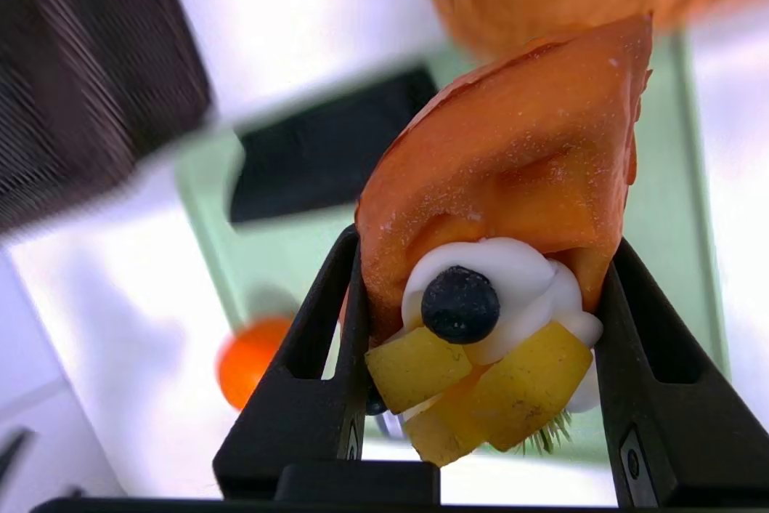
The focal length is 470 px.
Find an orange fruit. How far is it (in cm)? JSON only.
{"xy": [247, 354], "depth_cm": 34.7}
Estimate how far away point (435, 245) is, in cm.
9.9
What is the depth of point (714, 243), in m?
0.235
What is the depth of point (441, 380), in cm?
9.5
